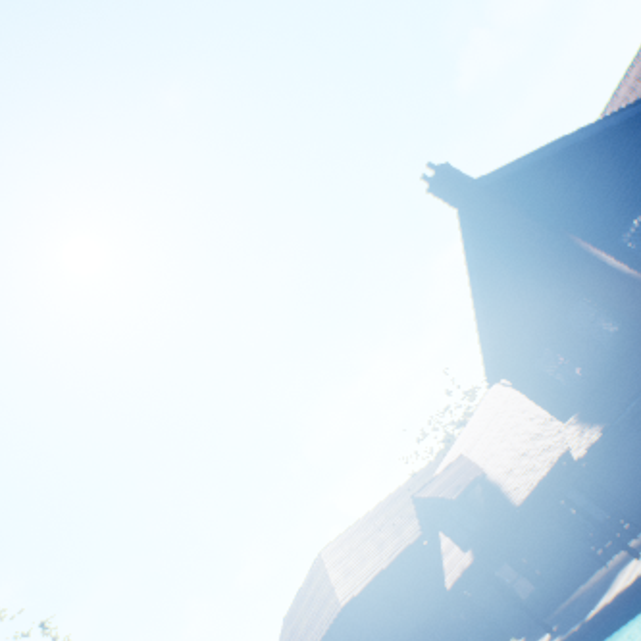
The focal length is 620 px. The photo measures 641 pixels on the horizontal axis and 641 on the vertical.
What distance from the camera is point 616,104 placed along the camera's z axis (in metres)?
24.9

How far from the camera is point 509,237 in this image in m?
20.7

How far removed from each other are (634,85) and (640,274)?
29.4 ft

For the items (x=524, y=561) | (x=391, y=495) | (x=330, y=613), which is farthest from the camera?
(x=391, y=495)

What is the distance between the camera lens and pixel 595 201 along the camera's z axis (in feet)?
63.3

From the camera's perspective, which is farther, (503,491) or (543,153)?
(503,491)

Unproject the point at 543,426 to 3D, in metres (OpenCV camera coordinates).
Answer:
(8.40, 4.12, 23.50)

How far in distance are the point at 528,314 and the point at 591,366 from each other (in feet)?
8.64

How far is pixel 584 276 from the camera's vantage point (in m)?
19.4

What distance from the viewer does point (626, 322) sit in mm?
19582

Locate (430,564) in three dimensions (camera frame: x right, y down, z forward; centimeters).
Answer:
(671, 1510, 3685)

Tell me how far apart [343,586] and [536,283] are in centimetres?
2239

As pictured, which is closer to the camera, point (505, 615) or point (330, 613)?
point (505, 615)

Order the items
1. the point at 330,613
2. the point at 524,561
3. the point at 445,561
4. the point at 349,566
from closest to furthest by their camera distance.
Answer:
the point at 524,561
the point at 445,561
the point at 330,613
the point at 349,566

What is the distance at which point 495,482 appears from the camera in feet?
84.6

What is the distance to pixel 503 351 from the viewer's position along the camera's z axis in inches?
887

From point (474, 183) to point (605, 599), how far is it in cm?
1331

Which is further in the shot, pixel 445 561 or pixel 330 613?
pixel 330 613

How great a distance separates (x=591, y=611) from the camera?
17.5 metres

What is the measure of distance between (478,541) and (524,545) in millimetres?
2107

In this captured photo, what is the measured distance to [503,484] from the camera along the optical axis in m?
25.1

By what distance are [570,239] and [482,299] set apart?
3.60 meters

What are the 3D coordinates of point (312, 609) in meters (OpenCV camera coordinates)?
(-0.48, 18.95, 38.53)
